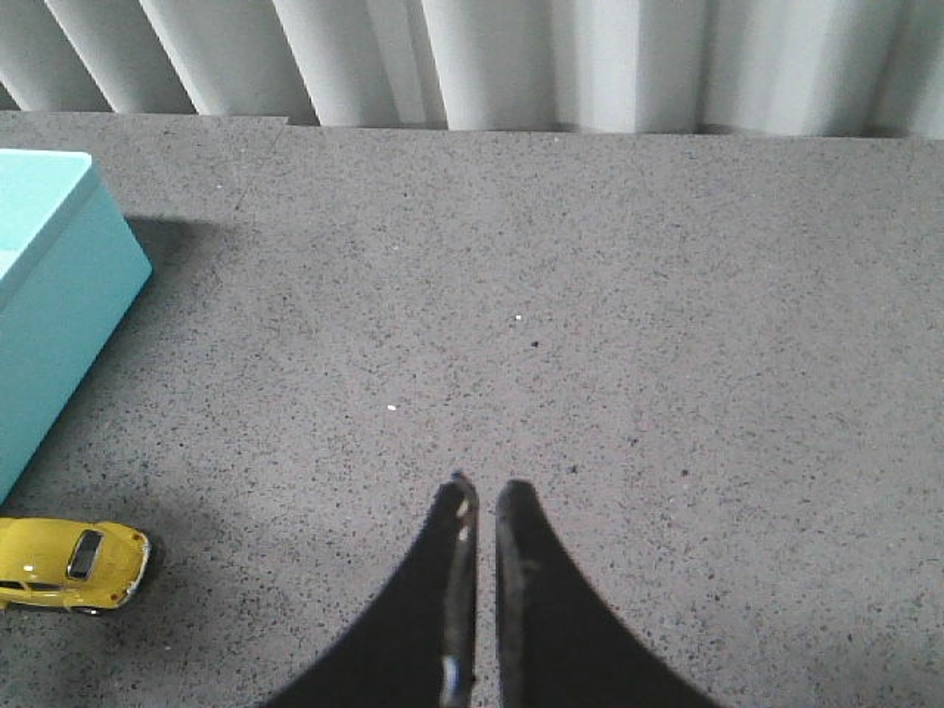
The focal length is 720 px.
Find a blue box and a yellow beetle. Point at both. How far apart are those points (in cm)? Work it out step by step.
Blue box: at (74, 264), depth: about 47.1 cm
Yellow beetle: at (77, 567), depth: about 37.7 cm
Gap in the image plane: about 17.4 cm
Depth gap = 47.1 - 37.7 = 9.4 cm
Straight-line distance = sqrt(gap in the image plane^2 + depth gap^2) = sqrt(17.4^2 + 9.4^2) = 19.8 cm
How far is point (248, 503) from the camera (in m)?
0.423
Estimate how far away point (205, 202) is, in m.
0.605
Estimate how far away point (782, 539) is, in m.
0.365
